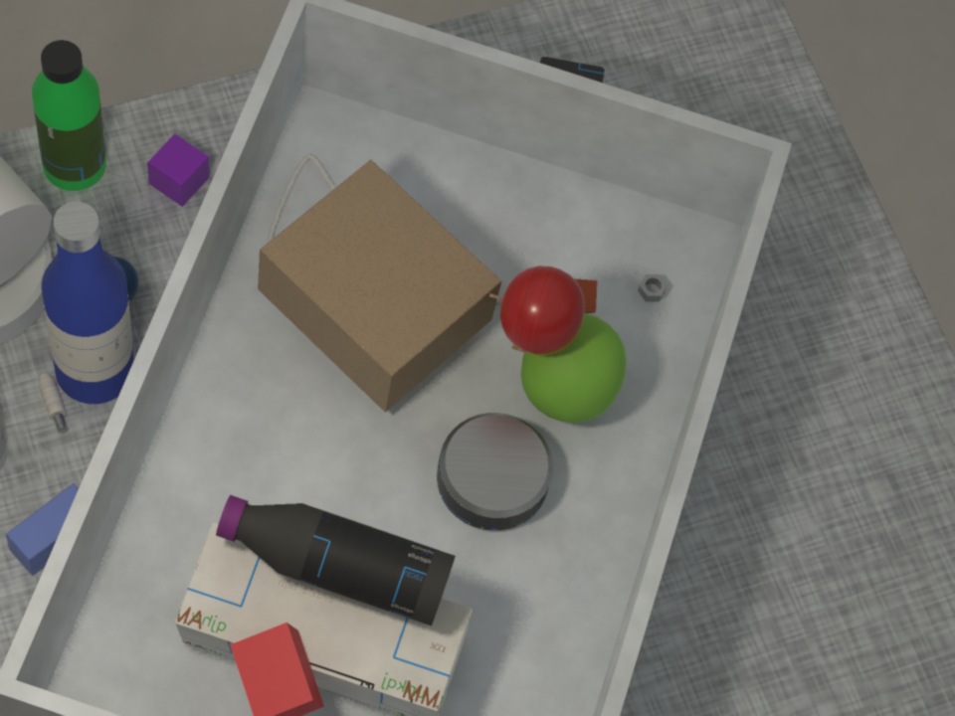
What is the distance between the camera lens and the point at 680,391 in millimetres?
1817

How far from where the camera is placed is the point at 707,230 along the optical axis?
1882 millimetres

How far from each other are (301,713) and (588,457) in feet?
1.051

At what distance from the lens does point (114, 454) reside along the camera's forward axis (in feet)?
5.360

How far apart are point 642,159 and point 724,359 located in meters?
0.222

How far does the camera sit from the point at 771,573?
1760 millimetres

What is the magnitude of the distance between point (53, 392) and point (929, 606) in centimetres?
67.8

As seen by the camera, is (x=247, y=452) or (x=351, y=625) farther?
(x=247, y=452)

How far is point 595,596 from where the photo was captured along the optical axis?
173.6cm

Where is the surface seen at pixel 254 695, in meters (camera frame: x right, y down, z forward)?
(-0.151, 0.229, 1.585)

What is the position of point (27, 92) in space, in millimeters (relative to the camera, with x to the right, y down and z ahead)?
(-549, -323, 2854)

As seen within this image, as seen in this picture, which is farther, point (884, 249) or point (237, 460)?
point (884, 249)

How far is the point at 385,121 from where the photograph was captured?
189.8 cm

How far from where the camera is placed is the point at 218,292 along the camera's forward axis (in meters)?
1.817

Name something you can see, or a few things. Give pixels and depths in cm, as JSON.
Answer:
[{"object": "can", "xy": [494, 471], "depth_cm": 173.4}, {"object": "box", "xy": [327, 628], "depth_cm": 162.9}]

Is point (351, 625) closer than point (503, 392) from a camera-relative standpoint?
Yes

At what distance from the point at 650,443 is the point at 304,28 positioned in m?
0.422

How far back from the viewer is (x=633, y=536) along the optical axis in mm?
1760
